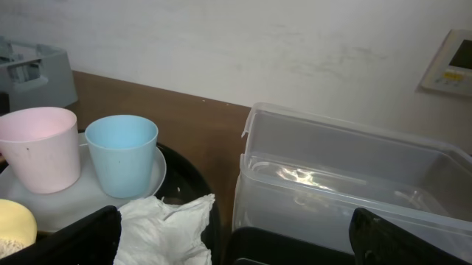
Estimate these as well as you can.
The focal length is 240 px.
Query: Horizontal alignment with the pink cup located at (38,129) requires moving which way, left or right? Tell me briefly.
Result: My answer: left.
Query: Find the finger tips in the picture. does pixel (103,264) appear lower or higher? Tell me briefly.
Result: In the picture, pixel (103,264) appears lower than the finger tips.
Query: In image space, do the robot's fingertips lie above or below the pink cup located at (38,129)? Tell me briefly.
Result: In the image, the robot's fingertips are below the pink cup located at (38,129).
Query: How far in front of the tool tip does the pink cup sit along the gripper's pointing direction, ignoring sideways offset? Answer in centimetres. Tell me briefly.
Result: Roughly 18.5 centimetres.
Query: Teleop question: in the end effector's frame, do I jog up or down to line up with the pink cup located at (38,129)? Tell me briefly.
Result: Shift down.
